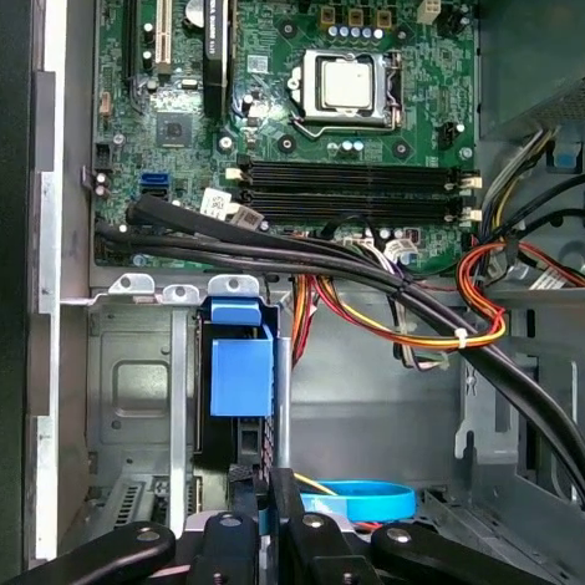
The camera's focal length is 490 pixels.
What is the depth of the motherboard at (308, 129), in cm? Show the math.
True span ≈ 24.8 cm
Edges: (93, 129), (474, 129)
Span in the image = 474 - 93 = 381 px
Depth = focal length × true span / span in the image = 490 × 24.8 / 381 = 31.9 cm
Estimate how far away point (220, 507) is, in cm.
17.1
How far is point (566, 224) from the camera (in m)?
0.34
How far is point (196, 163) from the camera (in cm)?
31.0
